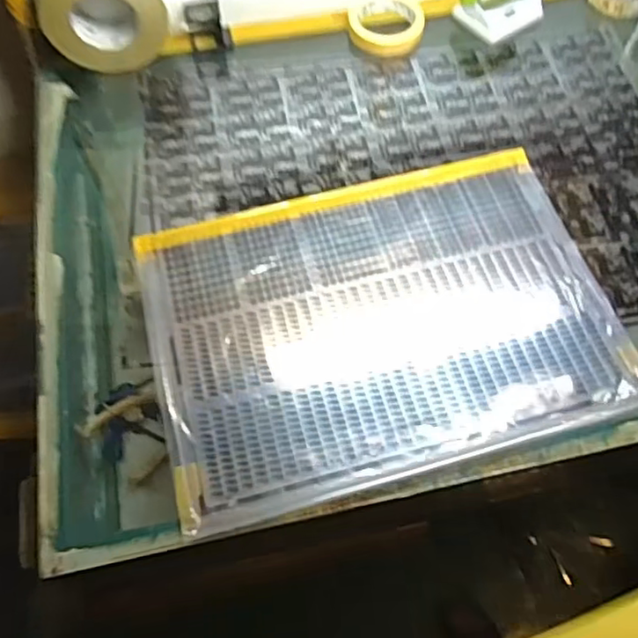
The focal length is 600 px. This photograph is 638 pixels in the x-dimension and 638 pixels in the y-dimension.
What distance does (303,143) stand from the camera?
729 mm

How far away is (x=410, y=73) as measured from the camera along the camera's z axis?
2.568ft

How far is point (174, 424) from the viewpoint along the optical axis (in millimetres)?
567

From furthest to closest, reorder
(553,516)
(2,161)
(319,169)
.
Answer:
(553,516) → (2,161) → (319,169)

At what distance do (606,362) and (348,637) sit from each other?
559 mm

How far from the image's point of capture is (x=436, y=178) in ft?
2.290

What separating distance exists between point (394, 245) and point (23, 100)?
618 millimetres

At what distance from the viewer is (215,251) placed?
65.4 centimetres

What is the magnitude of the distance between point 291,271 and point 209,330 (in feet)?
0.356

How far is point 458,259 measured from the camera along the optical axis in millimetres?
651

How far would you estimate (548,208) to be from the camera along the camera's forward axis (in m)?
0.687

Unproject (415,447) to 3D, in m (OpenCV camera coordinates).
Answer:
(0.088, 0.117, 0.554)

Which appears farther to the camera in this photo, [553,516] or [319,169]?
[553,516]

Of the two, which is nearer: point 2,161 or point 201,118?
point 201,118

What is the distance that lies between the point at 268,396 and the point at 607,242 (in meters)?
0.407

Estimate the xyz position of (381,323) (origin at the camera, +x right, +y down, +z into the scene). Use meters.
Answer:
(0.064, 0.004, 0.618)

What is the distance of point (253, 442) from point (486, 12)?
653 mm

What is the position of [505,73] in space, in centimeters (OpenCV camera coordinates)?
(24.6, -32.4, 79.1)

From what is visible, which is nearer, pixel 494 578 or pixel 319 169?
pixel 319 169

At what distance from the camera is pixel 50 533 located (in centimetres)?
52.8

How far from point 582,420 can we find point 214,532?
0.353 meters

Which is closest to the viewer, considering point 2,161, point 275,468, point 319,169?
point 275,468

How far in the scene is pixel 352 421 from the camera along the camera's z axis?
1.865 ft
